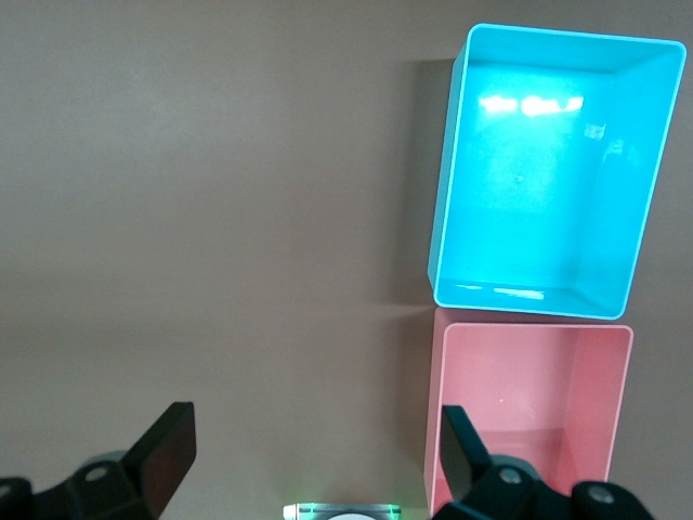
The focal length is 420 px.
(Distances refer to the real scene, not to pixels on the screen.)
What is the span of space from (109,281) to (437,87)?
1.699 ft

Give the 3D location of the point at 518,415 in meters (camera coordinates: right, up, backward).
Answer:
(0.261, -0.237, -0.643)

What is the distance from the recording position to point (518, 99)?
536 millimetres

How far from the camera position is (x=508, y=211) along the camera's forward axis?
0.569m

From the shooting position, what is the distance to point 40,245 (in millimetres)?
575

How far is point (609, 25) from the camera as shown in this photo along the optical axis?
0.518m

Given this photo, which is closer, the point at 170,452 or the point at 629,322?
the point at 170,452

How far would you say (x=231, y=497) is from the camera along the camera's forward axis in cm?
67.0

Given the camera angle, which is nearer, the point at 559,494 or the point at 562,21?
the point at 559,494

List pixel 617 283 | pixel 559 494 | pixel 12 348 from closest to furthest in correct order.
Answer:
pixel 559 494 → pixel 617 283 → pixel 12 348

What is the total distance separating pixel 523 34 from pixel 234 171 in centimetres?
37.3

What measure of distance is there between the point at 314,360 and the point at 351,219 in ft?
0.701

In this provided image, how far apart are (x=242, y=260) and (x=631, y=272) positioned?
1.590 feet

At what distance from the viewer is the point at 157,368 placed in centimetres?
61.8

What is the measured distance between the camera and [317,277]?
1.920ft

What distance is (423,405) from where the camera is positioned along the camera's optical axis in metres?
0.633

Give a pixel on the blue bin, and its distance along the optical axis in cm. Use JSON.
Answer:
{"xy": [444, 217], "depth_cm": 46.8}

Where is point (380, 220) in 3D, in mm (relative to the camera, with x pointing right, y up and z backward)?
(42, 56, -568)
